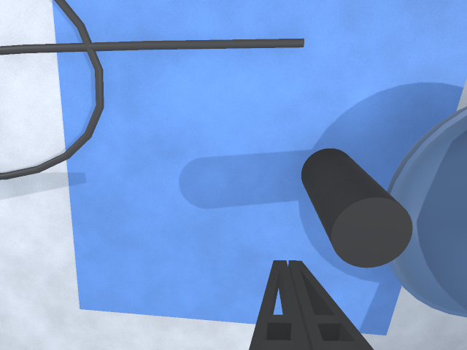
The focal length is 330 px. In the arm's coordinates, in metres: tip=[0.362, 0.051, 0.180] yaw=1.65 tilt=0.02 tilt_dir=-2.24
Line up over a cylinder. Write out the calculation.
Cylinder: at (355, 210)
Going straight down, the gripper lands at: (264, 163)
Error right in the picture ≈ 0.036 m
Error up in the picture ≈ 0.005 m (measured in the arm's xy plane; from this camera angle, the point appears below the landing spot)
Picture right, in the arm's axes = (cos(yaw), sin(yaw)) = (cos(1.65), sin(1.65)) = (-0.079, 0.997)
Picture up, in the arm's axes = (-sin(yaw), cos(yaw)) = (-0.997, -0.079)
Move = error right × picture right + error up × picture up = 0.036 × (-0.079, 0.997) + 0.005 × (-0.997, -0.079) = (-0.008, 0.035) m
New position = tip + move = (0.362, 0.051) + (-0.008, 0.035) = (0.354, 0.086) m
Distance to move = √((-0.008)² + 0.035²) = 0.036 m
Lined up to begin with (within 0.02 m)? 0.036 ≥ 0.02, so no
